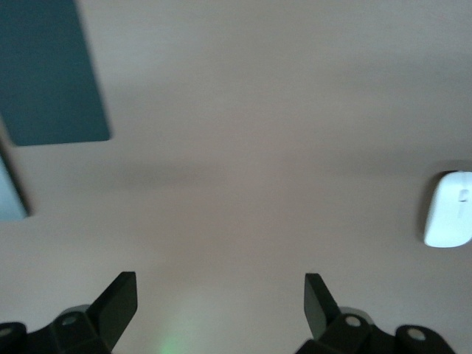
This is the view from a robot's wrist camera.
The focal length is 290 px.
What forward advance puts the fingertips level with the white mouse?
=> 8.1 in
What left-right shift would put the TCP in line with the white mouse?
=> right 11.2 in
